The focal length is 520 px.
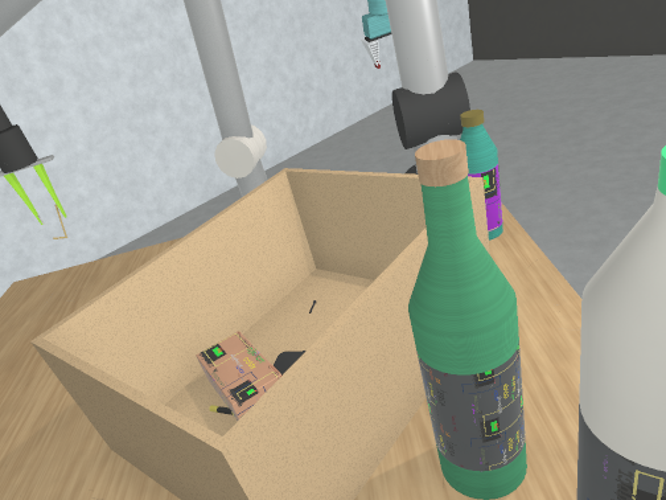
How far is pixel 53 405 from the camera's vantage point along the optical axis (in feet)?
2.28

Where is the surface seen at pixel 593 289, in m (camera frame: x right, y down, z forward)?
(0.133, 0.020, 0.266)

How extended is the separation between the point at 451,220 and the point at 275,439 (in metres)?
0.20

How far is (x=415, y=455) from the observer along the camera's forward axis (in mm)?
486

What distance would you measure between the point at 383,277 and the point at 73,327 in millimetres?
331

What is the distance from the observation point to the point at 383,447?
49.0cm

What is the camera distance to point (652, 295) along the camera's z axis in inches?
9.13

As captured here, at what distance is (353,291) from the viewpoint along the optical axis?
2.452 feet

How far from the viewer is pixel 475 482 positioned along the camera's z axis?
16.60 inches

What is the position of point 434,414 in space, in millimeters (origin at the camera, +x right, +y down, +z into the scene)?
(81, 133, 410)

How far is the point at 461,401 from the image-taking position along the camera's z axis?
37.5 centimetres

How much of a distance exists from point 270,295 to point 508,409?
438 mm

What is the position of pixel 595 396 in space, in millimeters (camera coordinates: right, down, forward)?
(141, 79, 276)

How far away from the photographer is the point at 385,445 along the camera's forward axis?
491 millimetres

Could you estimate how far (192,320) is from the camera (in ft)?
2.14
